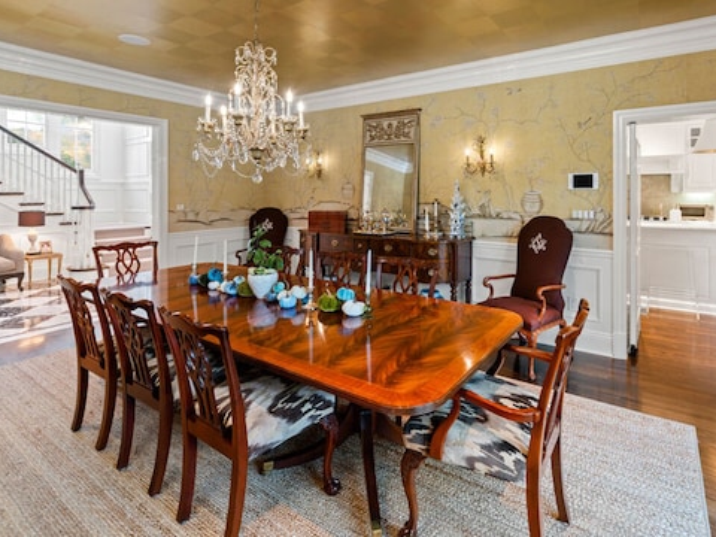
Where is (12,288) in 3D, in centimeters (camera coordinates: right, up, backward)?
(-502, -30, -742)

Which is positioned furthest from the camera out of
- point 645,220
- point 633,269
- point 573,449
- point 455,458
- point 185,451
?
point 645,220

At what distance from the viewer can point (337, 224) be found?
17.8ft

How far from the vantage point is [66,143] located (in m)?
8.98

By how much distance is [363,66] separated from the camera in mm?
4591

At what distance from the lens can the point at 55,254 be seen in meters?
7.74

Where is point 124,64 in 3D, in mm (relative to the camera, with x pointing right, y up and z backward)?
(-2219, 1955, -4760)

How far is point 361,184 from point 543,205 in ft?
6.99

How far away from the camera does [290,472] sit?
92.3 inches

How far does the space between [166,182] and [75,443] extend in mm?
3526

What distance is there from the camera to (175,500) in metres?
2.16

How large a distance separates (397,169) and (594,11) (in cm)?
244

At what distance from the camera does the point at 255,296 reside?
9.30ft

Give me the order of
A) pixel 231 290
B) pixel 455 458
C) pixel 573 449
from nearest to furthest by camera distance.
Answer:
pixel 455 458
pixel 573 449
pixel 231 290

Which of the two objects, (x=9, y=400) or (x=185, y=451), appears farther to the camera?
(x=9, y=400)

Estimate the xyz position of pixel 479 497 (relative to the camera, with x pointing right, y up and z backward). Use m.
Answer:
(0.55, -1.02, -2.07)

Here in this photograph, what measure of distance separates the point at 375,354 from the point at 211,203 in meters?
4.78

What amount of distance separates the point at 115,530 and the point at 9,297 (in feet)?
19.9

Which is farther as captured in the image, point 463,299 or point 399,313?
point 463,299

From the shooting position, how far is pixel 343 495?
83.9 inches

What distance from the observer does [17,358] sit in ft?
13.7

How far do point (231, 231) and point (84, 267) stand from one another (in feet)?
11.0
